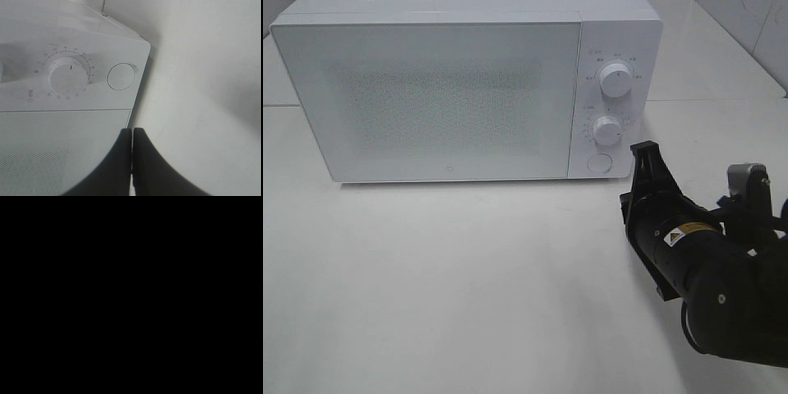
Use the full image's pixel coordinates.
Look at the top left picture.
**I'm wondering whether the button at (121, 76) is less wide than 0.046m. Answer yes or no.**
Yes.

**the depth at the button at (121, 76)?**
Roughly 0.241m.

